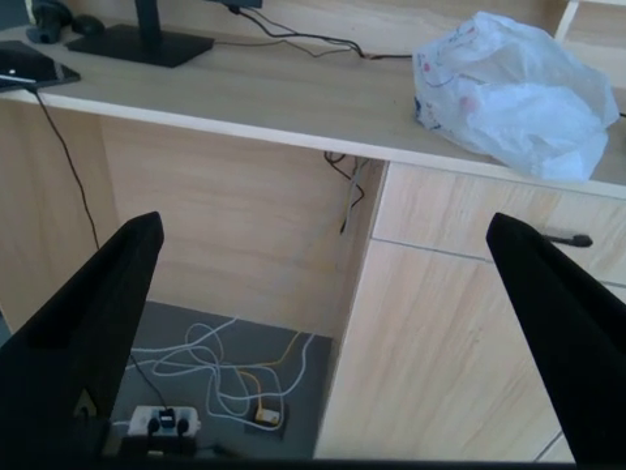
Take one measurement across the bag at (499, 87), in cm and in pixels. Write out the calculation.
True span ≈ 24.7 cm
Opposite edges: (416, 52), (607, 133)
Span in pixels = sqrt((607 - 416)^2 + (133 - 52)^2) = 207 px
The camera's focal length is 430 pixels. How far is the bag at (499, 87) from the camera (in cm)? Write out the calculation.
Depth = focal length * true span / span in pixels = 430 * 24.7 / 207 = 51.3 cm
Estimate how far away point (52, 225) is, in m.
1.037
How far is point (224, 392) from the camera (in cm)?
127.8
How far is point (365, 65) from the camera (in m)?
0.856
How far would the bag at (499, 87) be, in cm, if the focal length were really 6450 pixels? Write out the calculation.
Depth = focal length * true span / span in pixels = 6450 * 24.7 / 207 = 769.6 cm
